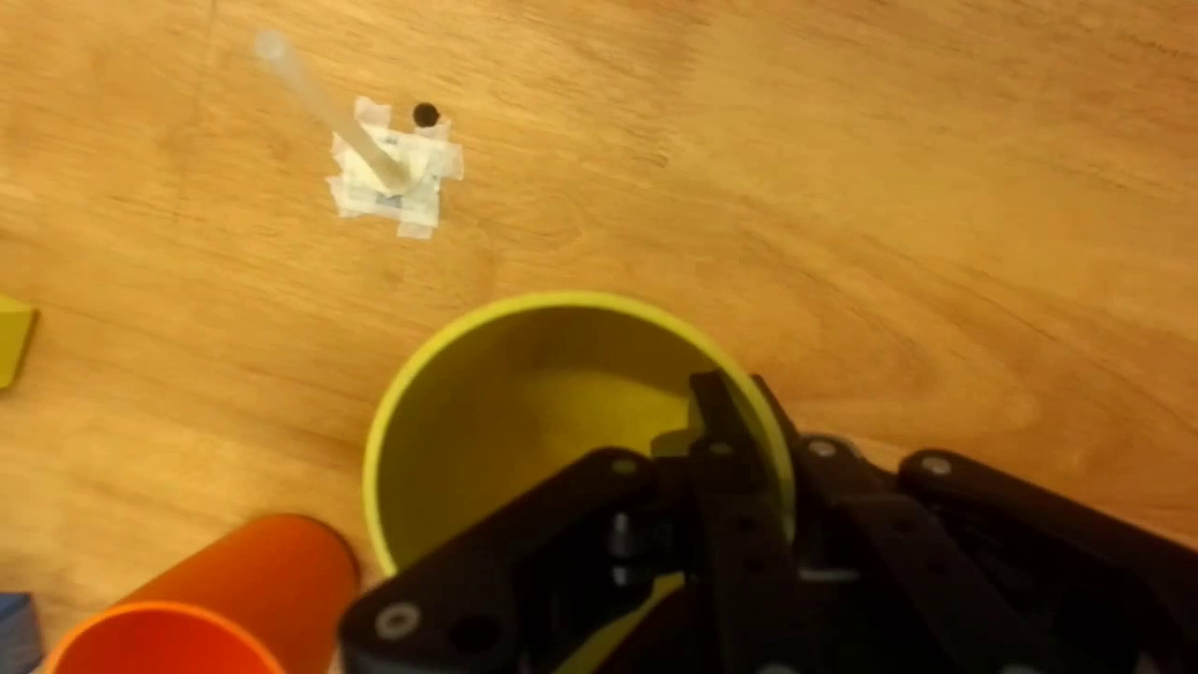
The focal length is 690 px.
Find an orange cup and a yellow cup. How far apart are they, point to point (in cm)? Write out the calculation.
Orange cup: at (262, 580), depth ≈ 22.7 cm
Yellow cup: at (551, 402), depth ≈ 19.9 cm
Offset across the image ≈ 11.5 cm
Depth offset = 22.7 − 19.9 = 2.8 cm
Total distance = √(offset across the image² + depth offset²) = √(11.5² + 2.8²) = 11.8 cm
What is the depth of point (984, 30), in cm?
24.4
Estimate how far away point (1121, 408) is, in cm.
27.3
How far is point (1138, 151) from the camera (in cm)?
25.2
